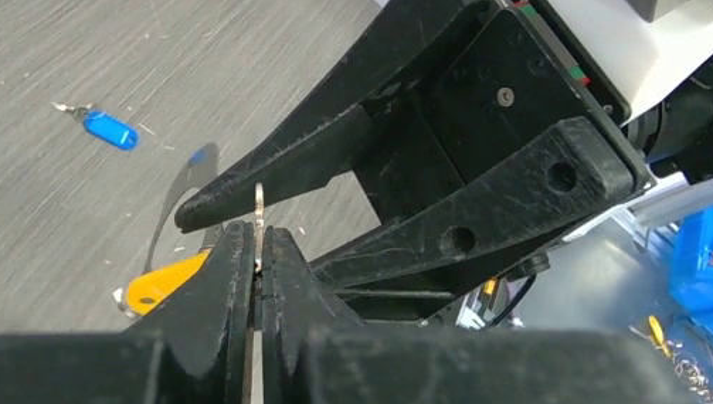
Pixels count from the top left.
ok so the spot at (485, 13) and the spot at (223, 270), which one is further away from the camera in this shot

the spot at (485, 13)

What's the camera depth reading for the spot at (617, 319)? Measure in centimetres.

78.5 centimetres

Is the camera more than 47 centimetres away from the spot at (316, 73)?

yes

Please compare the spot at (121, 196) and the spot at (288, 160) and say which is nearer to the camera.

the spot at (288, 160)

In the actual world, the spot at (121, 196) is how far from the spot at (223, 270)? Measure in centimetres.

41.7 centimetres

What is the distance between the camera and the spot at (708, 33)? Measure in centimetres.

16.1 centimetres

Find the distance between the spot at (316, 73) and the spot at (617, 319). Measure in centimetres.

46.1 centimetres

